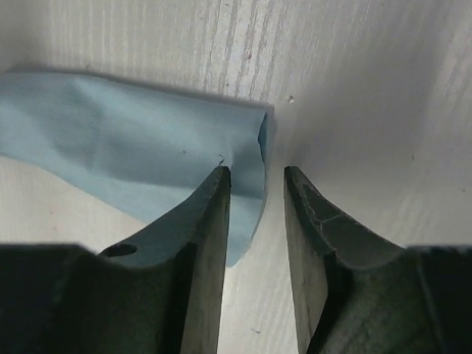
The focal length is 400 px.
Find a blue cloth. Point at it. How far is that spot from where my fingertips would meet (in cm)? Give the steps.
Where the fingertips would meet: at (257, 173), depth ≈ 14.9 cm
Blue cloth: at (138, 147), depth ≈ 16.5 cm
Forward = object depth - fingertip depth = 16.5 - 14.9 = 1.6 cm
Right of the fingertips ≈ -4.9 cm
Down from the fingertips ≈ -0.9 cm
Total distance = √(forward² + right² + down²) = √(1.6² + (-4.9)² + (-0.9)²) = 5.2 cm
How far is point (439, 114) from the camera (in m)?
0.128
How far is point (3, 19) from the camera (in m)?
0.167
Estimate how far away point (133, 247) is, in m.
0.075
